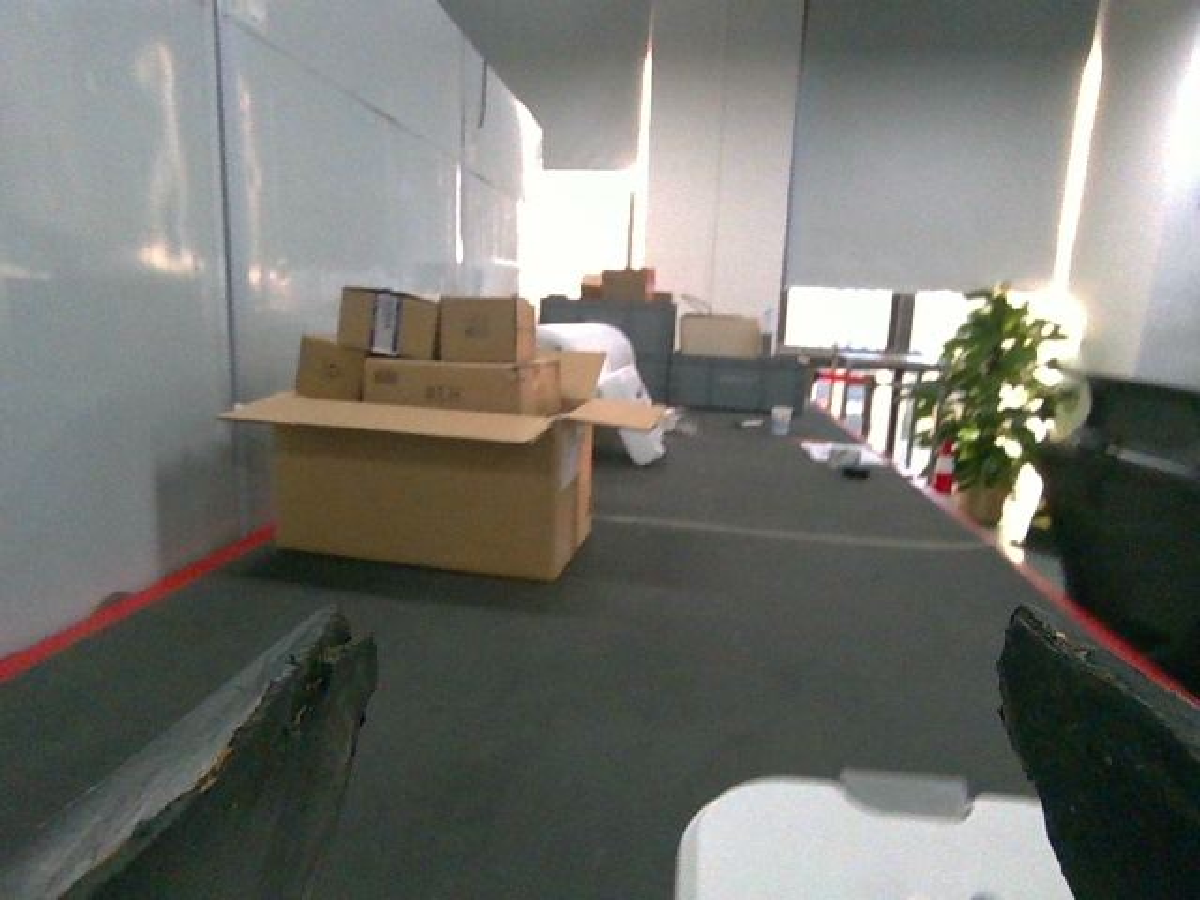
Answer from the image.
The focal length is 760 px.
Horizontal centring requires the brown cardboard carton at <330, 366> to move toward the right.
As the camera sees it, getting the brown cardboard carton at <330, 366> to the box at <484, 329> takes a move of 24.1 centimetres right, 5.4 centimetres up and 1.8 centimetres back.
